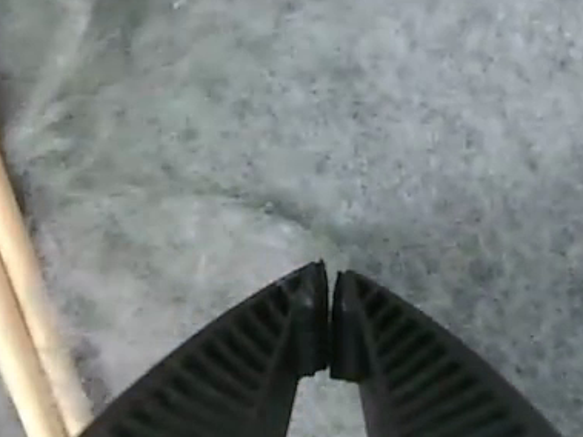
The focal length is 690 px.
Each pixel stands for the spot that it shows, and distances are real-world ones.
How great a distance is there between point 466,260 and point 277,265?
3.6 cm

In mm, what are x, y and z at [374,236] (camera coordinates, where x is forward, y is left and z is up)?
(131, -16, -3)

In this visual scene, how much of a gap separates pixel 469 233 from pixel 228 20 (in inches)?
2.45

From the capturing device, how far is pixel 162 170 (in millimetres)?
139

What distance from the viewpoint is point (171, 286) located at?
5.40 inches

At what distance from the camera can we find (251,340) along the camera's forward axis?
10.9 centimetres

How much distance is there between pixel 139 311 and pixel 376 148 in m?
0.055

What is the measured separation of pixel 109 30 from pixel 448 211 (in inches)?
2.96

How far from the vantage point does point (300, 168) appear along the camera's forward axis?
0.439ft

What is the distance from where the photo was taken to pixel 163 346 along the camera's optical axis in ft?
0.454

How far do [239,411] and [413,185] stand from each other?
2.19 inches

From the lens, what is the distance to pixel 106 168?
14.0 cm

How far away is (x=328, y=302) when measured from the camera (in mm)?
127

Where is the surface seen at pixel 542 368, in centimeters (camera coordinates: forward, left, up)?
(12.6, -4.6, -2.8)

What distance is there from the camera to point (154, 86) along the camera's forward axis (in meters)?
0.139

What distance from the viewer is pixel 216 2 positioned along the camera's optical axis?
13.7 centimetres

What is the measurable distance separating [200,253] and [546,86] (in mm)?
73

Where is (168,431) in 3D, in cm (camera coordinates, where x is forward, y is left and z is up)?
(9.1, 1.5, -2.6)
